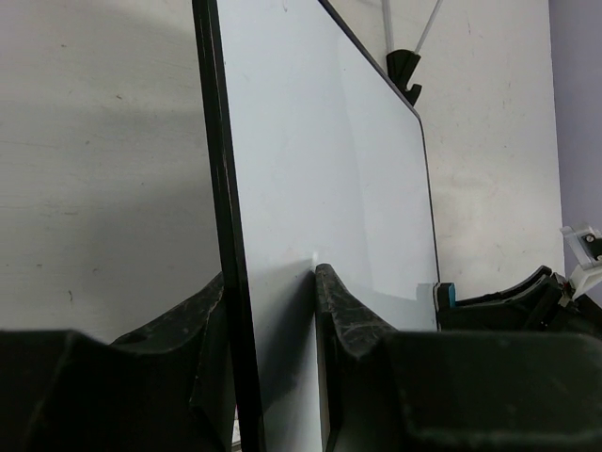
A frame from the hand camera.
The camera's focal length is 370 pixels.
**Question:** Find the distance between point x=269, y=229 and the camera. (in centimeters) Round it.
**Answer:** 12 cm.

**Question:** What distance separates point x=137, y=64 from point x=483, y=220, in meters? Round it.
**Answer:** ~0.49 m

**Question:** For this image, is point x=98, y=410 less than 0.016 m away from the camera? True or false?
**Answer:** false

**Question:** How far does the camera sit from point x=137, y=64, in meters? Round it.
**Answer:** 0.29 m or so.

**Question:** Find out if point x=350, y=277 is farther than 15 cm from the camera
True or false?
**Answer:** true

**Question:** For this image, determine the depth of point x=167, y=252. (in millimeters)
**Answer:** 292 mm or so.

